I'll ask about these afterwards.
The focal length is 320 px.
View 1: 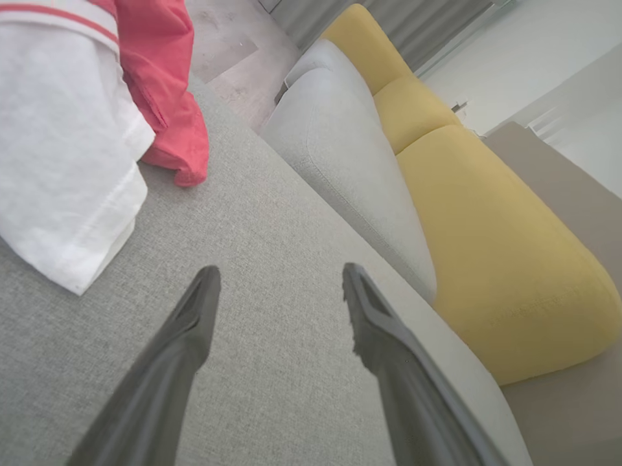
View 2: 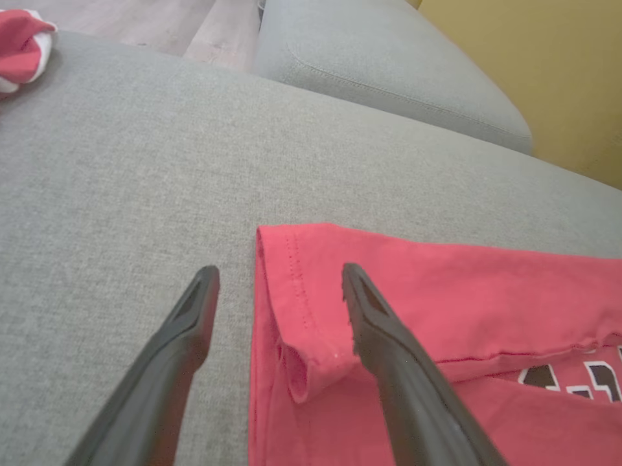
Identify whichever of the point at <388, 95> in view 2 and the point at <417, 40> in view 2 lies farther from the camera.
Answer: The point at <417, 40> in view 2
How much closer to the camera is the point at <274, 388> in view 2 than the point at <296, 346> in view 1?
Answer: 10.9 cm
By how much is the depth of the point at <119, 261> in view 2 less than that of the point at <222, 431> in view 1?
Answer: 2.2 cm
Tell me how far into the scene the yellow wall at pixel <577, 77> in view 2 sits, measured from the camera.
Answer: 67.6 cm
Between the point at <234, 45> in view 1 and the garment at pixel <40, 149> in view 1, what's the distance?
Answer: 198.8 cm
